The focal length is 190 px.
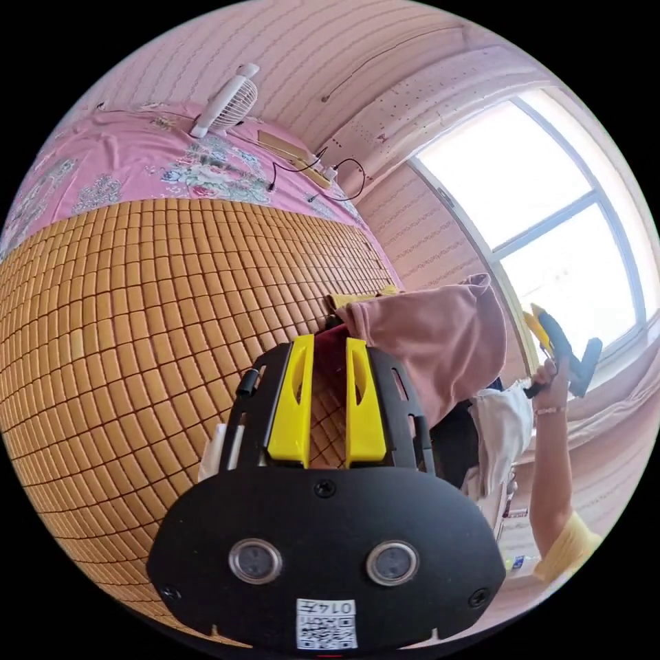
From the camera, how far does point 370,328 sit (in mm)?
339

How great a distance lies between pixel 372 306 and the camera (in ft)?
1.159
